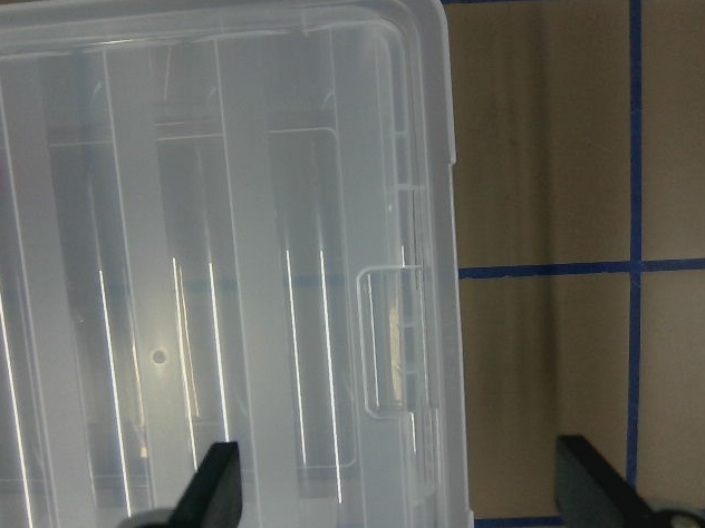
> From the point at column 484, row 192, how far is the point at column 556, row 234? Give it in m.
0.075 m
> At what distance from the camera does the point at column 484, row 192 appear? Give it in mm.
454 mm
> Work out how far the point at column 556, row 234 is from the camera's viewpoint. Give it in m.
0.457 m
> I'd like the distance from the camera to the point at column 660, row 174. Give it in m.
0.448 m
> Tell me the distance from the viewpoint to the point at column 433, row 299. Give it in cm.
28.5 cm
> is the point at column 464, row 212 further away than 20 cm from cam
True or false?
True
